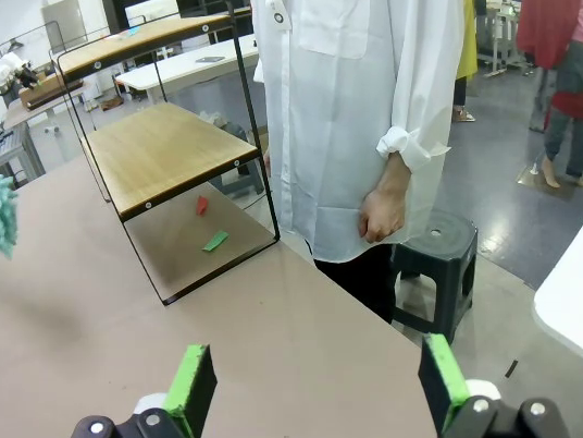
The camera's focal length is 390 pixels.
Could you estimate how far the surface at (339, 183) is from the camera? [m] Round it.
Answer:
0.74 m.
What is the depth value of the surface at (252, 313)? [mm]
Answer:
504 mm.
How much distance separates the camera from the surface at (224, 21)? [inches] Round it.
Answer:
16 in.
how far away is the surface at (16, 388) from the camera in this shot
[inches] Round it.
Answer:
17 in.
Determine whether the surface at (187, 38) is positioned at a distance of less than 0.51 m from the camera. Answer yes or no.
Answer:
Yes.
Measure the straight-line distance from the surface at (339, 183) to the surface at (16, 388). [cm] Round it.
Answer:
66 cm.
